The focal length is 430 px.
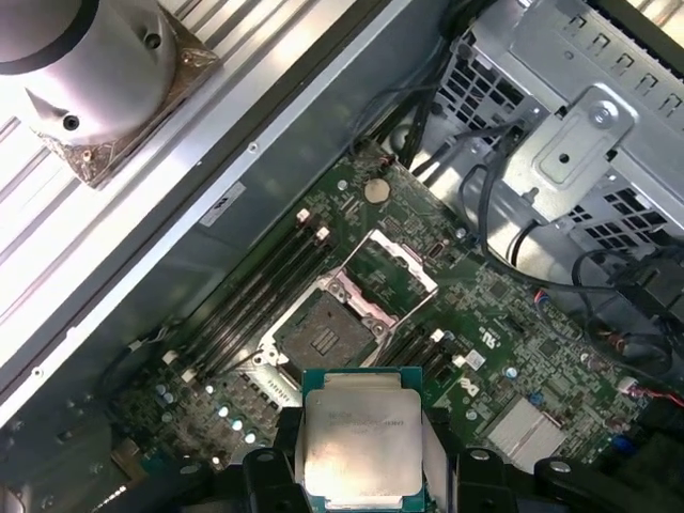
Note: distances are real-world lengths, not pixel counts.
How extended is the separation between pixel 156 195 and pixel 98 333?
0.578 feet

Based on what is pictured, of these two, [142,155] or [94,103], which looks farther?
[142,155]

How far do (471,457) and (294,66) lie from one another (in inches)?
6.73

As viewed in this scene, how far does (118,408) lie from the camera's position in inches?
13.00

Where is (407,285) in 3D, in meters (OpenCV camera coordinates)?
(0.053, 0.019, 0.332)

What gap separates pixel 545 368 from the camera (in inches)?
12.82

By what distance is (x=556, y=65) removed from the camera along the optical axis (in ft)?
0.852

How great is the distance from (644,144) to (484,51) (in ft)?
0.370

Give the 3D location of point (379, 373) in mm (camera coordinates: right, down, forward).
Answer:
(16, 43, 164)

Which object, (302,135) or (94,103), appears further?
(94,103)

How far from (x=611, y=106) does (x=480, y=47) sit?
3.46 inches

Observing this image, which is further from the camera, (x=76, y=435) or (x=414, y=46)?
(x=414, y=46)

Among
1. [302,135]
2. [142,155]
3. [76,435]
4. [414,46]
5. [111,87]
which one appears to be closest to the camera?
[302,135]

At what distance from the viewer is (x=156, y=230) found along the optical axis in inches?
7.41

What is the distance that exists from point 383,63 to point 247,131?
4.36 inches

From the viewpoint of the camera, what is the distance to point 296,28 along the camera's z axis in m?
0.376

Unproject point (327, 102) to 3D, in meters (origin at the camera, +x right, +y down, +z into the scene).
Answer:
(-0.006, -0.080, 0.214)

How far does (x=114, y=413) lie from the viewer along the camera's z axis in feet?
1.082

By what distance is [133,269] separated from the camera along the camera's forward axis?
0.616 ft

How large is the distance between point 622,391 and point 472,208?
181 millimetres

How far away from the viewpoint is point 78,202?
0.370 meters

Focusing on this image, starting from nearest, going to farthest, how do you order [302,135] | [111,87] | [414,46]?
[302,135], [414,46], [111,87]

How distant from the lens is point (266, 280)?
0.333m
